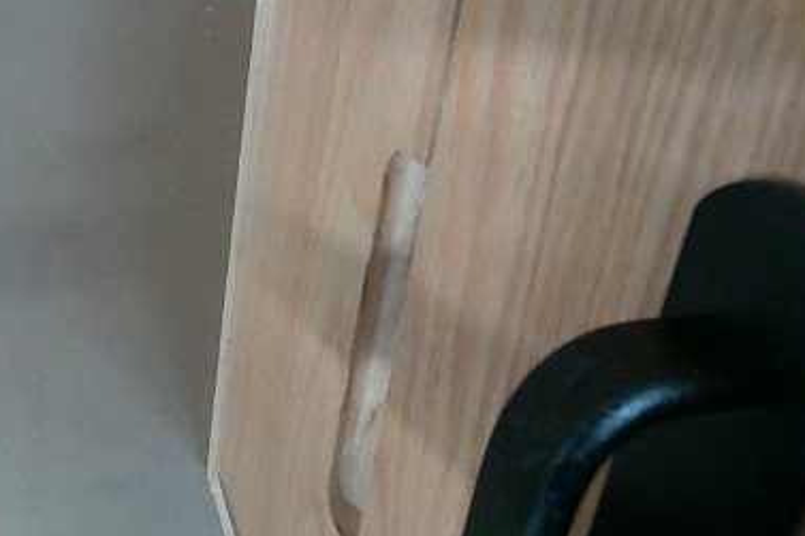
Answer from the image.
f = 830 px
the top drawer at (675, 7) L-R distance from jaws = 2.7 in right
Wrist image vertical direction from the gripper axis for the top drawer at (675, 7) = up
